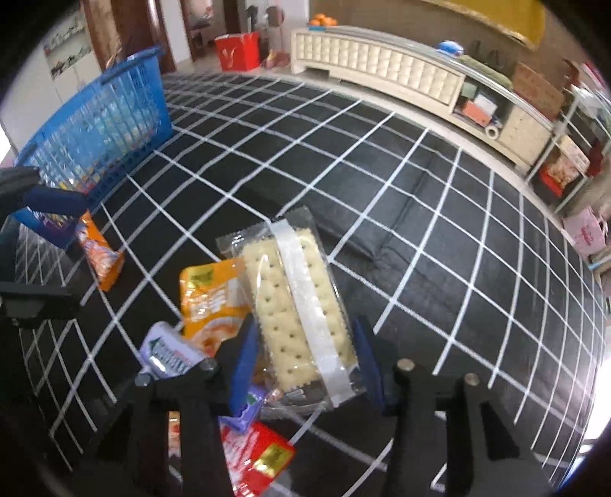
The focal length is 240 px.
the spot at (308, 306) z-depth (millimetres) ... 123
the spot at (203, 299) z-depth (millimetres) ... 145
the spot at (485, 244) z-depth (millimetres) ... 180
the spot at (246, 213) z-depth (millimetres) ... 194
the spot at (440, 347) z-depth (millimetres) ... 142
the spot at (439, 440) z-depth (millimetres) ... 109
